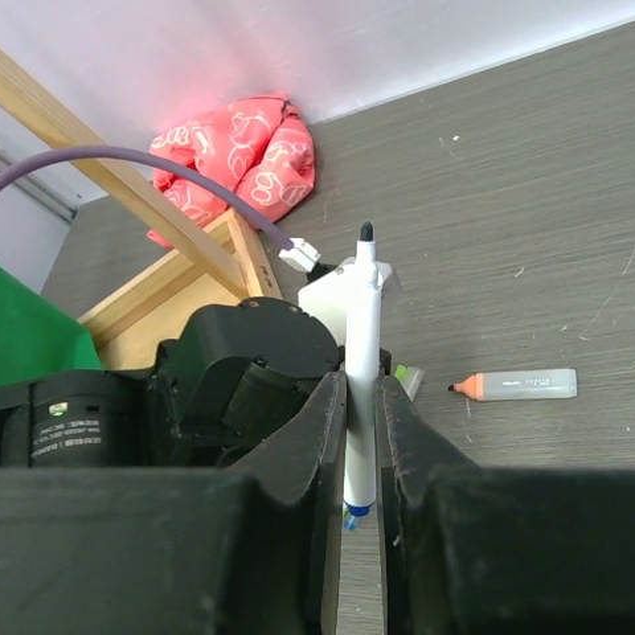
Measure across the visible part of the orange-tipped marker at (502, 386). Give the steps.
Physical span ~ 10.2 cm
Edge pixels: (449, 389), (575, 382)
Span in pixels = sqrt((575 - 449)**2 + (389 - 382)**2) = 126 px
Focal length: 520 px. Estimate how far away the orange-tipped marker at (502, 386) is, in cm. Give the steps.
Depth = focal length * physical span / span in pixels = 520 * 10.2 / 126 = 42.1 cm
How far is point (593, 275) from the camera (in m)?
0.447
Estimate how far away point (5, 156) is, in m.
0.871
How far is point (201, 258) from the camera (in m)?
0.504
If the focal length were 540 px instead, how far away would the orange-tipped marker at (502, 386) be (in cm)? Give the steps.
Depth = focal length * physical span / span in pixels = 540 * 10.2 / 126 = 43.7 cm
